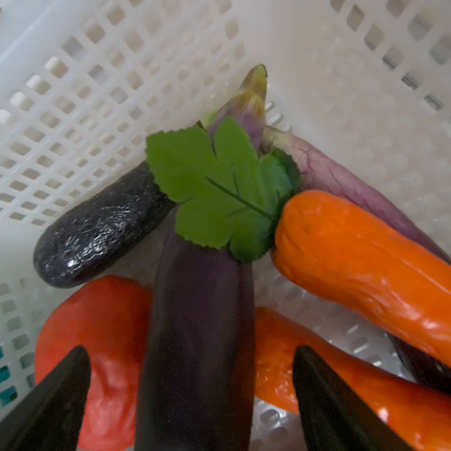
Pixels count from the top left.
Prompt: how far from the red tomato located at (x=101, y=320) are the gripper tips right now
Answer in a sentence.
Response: The separation between the fingertips and the red tomato located at (x=101, y=320) measures 50 mm.

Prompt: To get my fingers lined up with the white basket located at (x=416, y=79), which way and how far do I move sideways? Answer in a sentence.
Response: To be in line with the white basket located at (x=416, y=79), the fingertips should slide 81 mm to the right.

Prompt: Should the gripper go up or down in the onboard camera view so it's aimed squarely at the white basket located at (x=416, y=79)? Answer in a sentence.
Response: In the wrist camera frame, the gripper points at the white basket located at (x=416, y=79) by going up.

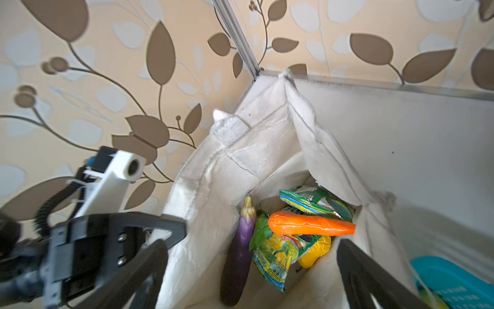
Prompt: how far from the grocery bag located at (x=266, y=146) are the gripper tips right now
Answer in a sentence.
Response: The separation between the fingertips and the grocery bag located at (x=266, y=146) measures 152 mm.

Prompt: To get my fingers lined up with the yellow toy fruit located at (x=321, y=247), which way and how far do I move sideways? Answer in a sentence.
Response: To be in line with the yellow toy fruit located at (x=321, y=247), the fingertips should slide 130 mm to the right.

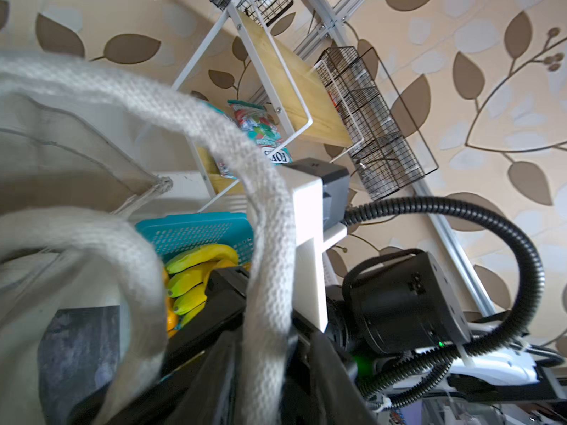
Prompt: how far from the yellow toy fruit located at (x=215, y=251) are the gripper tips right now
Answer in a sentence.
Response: The separation between the fingertips and the yellow toy fruit located at (x=215, y=251) measures 406 mm.

